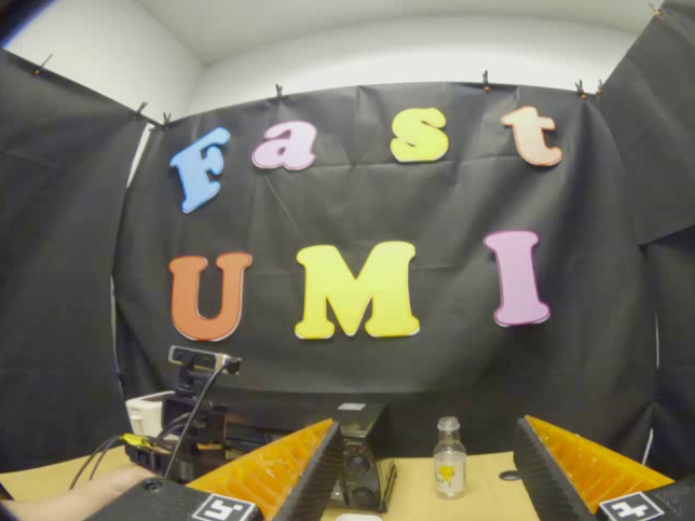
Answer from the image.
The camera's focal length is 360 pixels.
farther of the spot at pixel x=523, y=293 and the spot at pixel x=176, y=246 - The spot at pixel x=176, y=246.
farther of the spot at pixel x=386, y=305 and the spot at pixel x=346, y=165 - The spot at pixel x=346, y=165.
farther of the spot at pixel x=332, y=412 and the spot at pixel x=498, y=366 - The spot at pixel x=498, y=366.
